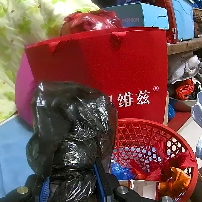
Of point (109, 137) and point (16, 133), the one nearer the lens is point (109, 137).
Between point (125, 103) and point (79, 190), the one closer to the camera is point (79, 190).
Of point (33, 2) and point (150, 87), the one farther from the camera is point (33, 2).
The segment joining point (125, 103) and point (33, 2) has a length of 66.8 cm.
